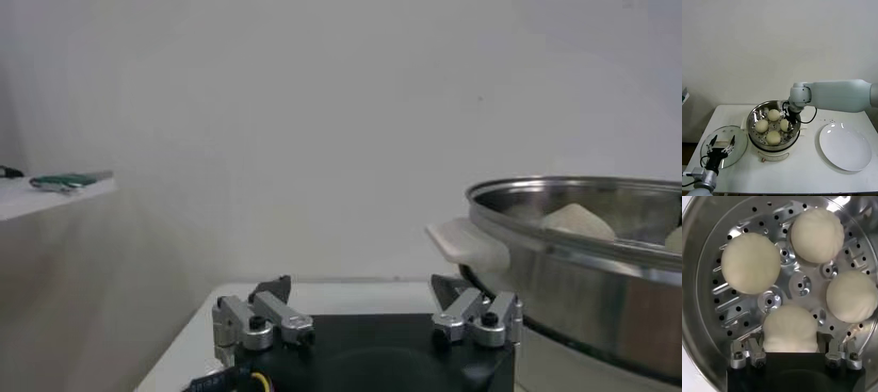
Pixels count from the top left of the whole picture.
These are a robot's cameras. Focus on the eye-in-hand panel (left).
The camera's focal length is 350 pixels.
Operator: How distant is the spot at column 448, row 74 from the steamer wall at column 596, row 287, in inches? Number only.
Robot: 17.4
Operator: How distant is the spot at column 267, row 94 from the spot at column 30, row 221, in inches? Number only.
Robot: 19.7
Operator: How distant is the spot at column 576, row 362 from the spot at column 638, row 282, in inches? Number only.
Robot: 2.6
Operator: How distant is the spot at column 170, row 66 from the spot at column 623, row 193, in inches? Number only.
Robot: 26.1
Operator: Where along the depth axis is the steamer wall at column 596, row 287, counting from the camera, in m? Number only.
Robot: 0.200
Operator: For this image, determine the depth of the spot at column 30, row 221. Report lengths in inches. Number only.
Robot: 25.0
